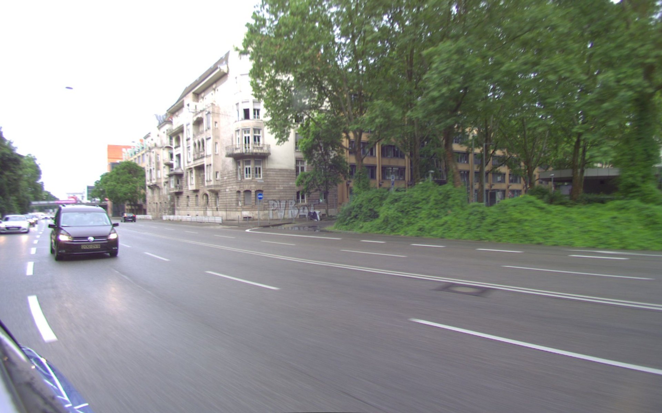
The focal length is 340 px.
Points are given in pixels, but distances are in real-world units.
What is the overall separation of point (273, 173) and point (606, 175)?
40954 mm

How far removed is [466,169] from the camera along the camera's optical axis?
61.8 meters

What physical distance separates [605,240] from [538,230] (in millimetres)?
2418

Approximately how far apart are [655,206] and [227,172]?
128 ft

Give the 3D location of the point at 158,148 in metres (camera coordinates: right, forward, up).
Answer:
(-33.44, 68.53, 11.06)

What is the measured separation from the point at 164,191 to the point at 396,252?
211 ft

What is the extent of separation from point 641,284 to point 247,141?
1723 inches

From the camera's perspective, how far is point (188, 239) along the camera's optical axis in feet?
69.7

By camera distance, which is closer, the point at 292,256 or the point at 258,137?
the point at 292,256

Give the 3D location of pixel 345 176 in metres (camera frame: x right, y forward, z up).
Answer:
(2.38, 41.02, 3.37)

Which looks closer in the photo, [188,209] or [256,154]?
[256,154]

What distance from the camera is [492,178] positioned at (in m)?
66.6

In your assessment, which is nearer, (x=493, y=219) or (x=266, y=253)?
(x=266, y=253)

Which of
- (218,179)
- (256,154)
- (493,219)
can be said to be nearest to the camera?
(493,219)

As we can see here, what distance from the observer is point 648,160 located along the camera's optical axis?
1620cm

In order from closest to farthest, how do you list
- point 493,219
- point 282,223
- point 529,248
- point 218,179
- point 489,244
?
point 529,248 → point 489,244 → point 493,219 → point 282,223 → point 218,179

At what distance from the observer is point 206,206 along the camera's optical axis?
165ft

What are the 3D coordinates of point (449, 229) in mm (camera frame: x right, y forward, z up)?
(6833, 19010, -1270)

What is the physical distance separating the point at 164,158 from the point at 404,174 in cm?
4532

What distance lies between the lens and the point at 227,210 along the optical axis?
142 ft

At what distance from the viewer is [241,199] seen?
4031 centimetres

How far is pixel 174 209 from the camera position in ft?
213

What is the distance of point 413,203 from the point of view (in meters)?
21.6
